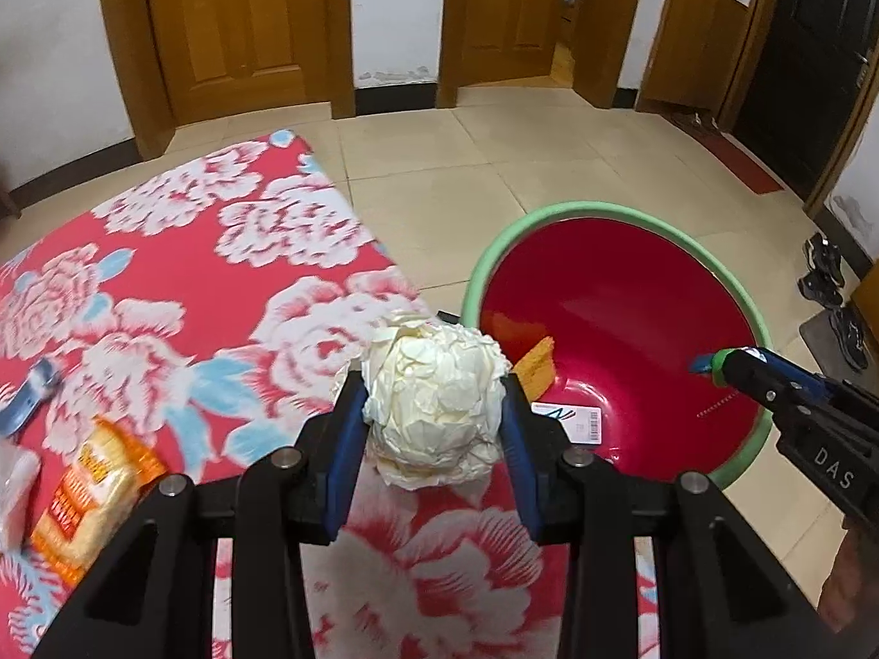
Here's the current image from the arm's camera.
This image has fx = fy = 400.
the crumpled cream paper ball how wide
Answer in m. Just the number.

0.038

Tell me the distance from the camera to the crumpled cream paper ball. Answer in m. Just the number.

0.093

